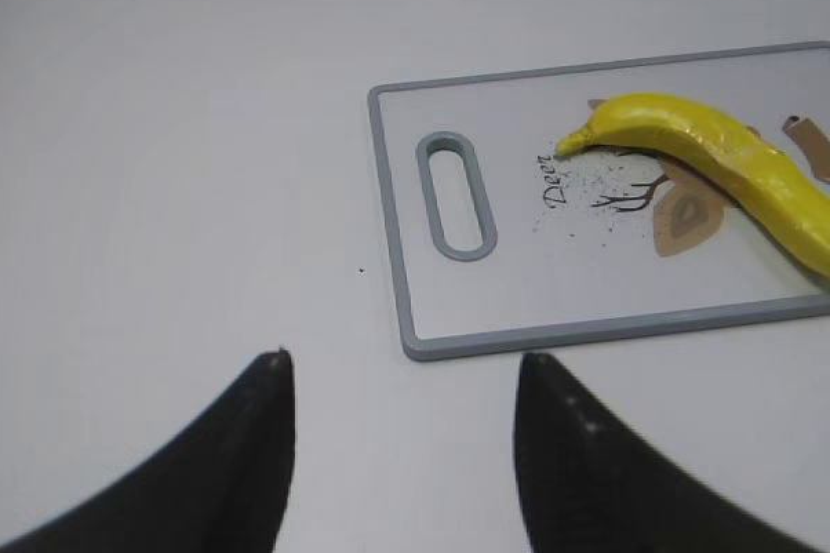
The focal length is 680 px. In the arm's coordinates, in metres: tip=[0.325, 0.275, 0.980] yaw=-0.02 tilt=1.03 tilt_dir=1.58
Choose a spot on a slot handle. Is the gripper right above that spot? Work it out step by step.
Slot handle: at (455, 193)
Where the gripper would land: below the picture
Offset right in the picture ~ 0.026 m
Offset up in the picture ~ 0.227 m
Picture right, in the arm's axes = (cos(yaw), sin(yaw)) = (cos(-0.02), sin(-0.02)) = (1.000, -0.020)
Picture up, in the arm's axes = (-sin(yaw), cos(yaw)) = (0.020, 1.000)
Move = offset right * picture right + offset up * picture up = 0.026 * (1.000, -0.020) + 0.227 * (0.020, 1.000) = (0.031, 0.226) m
Target = tip + move = (0.325, 0.275) + (0.031, 0.226) = (0.356, 0.501) m
Distance to move = sqrt(0.031**2 + 0.226**2) = 0.228 m
Lined up (within 0.02 m)? 0.228 >= 0.02, so no
